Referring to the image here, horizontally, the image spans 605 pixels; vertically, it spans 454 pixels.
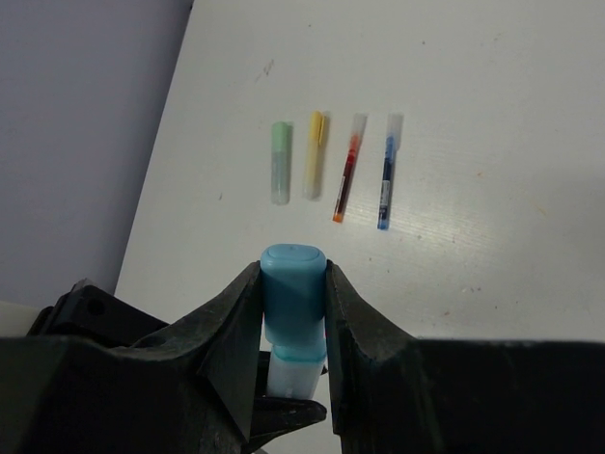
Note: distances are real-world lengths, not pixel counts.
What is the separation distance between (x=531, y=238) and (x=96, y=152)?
710mm

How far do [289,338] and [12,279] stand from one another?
69.2cm

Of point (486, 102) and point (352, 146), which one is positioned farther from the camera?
point (352, 146)

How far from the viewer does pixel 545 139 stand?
1.204ft

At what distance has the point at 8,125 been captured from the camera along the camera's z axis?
594 millimetres

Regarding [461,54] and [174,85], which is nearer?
[461,54]

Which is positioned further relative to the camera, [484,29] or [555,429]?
[484,29]

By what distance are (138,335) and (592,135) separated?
40.9cm

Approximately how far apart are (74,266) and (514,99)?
75.5cm

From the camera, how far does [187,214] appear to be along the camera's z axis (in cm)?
65.1

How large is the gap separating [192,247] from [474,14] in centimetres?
51.1

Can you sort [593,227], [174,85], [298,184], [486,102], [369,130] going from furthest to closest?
[174,85], [298,184], [369,130], [486,102], [593,227]

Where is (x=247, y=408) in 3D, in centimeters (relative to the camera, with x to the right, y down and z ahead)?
(-1.5, 5.0, 10.4)

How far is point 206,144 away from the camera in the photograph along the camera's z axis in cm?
65.1

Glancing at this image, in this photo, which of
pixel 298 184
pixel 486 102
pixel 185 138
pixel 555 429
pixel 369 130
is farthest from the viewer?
pixel 185 138

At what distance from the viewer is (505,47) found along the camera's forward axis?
40.0cm

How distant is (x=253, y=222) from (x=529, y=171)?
358 millimetres

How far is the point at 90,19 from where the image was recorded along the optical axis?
652 mm

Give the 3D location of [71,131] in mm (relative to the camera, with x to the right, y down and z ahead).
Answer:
(-404, -167, 664)

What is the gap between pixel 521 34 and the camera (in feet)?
1.289

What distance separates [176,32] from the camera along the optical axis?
2.555ft

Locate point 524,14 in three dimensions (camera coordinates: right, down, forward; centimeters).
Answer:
(23.5, -22.5, 39.4)

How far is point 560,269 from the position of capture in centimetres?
34.5
